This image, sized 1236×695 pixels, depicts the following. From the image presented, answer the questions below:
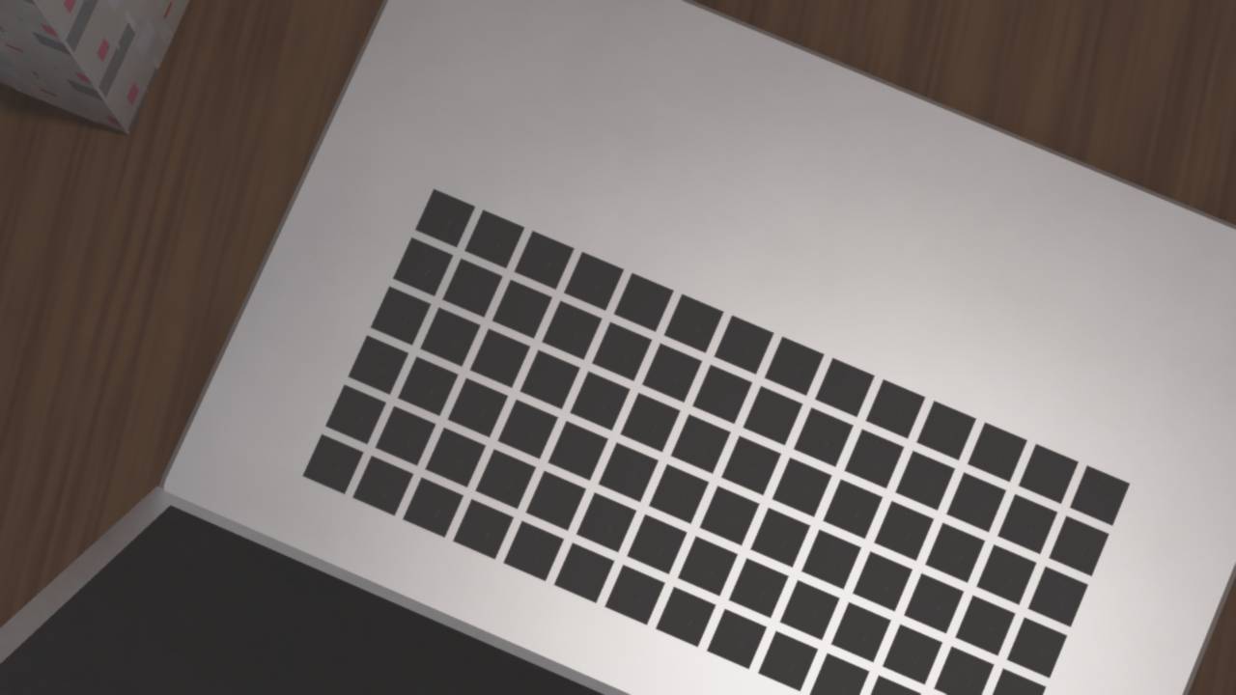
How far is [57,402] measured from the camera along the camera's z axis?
1.108 m

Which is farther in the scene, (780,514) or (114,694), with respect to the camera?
(780,514)

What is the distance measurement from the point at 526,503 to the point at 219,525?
106mm

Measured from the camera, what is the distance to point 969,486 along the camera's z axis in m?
1.083

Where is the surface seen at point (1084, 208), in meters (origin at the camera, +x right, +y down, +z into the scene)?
(0.163, -0.048, 1.100)

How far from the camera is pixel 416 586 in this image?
1081mm

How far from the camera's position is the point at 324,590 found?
1062 mm

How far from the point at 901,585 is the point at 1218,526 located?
111 mm

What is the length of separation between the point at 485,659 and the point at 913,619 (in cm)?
14.7

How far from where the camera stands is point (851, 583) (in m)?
1.078

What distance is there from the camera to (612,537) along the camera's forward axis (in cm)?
108.2

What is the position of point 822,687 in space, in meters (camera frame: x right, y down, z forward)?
(0.070, 0.116, 1.071)

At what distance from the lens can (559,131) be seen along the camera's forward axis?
1.109 metres

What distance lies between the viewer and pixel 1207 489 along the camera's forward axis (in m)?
1.082

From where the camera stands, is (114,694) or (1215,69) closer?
(114,694)

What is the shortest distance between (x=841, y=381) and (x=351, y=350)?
0.171m
